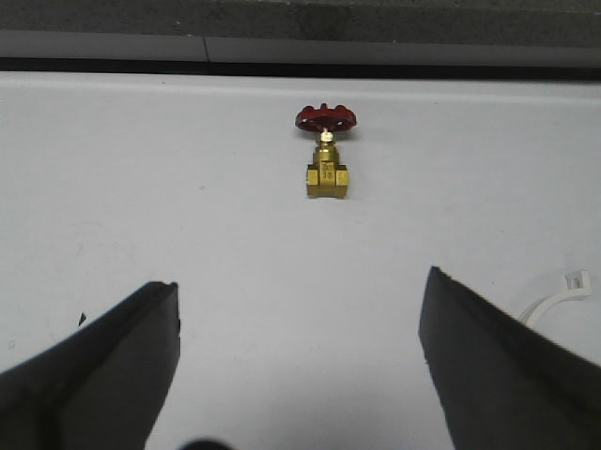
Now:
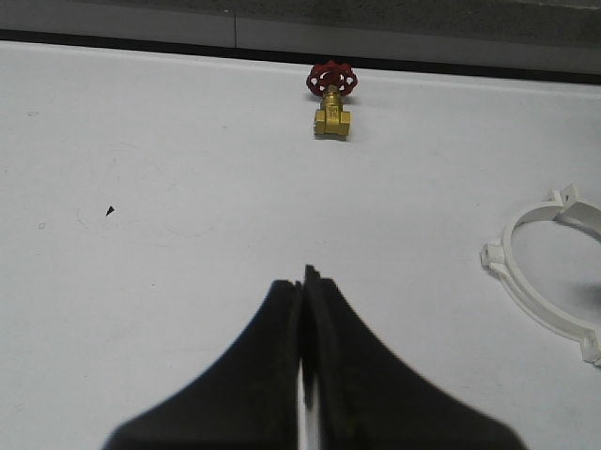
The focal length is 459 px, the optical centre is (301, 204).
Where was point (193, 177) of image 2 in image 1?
[171, 266]
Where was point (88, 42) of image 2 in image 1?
[32, 65]
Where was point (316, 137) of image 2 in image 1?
[310, 196]
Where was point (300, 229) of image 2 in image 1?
[291, 330]
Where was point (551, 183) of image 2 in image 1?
[578, 245]
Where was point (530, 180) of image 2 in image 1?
[553, 242]
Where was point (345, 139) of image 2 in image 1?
[342, 197]
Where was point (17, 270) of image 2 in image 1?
out of view
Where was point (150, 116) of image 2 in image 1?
[116, 178]
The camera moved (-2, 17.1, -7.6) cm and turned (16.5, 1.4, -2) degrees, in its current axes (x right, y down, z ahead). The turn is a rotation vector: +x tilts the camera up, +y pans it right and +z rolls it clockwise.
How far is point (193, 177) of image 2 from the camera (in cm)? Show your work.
In image 1: (171, 266)
Lens distortion: small
With the camera's turn undone = (171, 266) rotated by (-16.5, -1.4, 2) degrees = (142, 406)
Disparity in y = 406 - 177 = 229 px
Pixels from centre = 406 - 204 = 202 px
Depth = (focal length * move down - pixels from centre * move ahead) / disparity = (459 * 17.1 - 202 * (-7.6)) / 229 = (7848.9 - (-1535.2)) / 229 = 9384.1 / 229 = 41.0 cm
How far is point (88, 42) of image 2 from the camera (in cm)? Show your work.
In image 1: (32, 65)
Lens distortion: small
With the camera's turn undone = (32, 65) rotated by (-16.5, -1.4, 2) degrees = (32, 191)
Disparity in y = 191 - 42 = 149 px
Pixels from centre = 191 - 204 = -13 px
Depth = (focal length * move down - pixels from centre * move ahead) / disparity = (459 * 17.1 - (-13) * (-7.6)) / 149 = (7848.9 - 98.8) / 149 = 7750.1 / 149 = 52.0 cm
